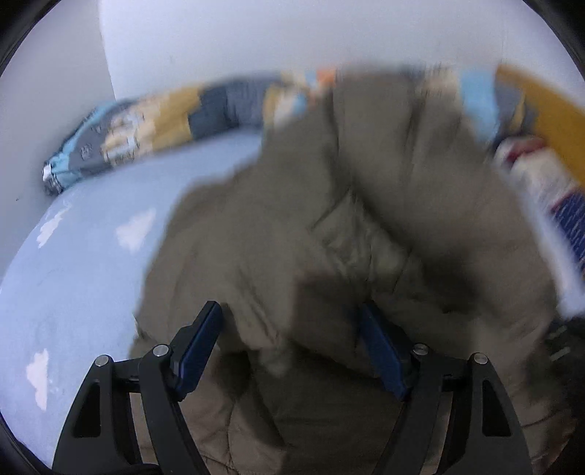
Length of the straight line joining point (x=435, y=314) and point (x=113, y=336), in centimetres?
Around 28 centimetres.
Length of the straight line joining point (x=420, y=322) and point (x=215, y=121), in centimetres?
Around 53 centimetres.
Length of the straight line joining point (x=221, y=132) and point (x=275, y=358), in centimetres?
Around 52 centimetres.
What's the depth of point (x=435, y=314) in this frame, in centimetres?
I'd say 9 centimetres.
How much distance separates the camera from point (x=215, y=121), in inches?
17 inches from the camera.
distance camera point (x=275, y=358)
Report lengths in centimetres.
It's roughly 10 centimetres from the lens.
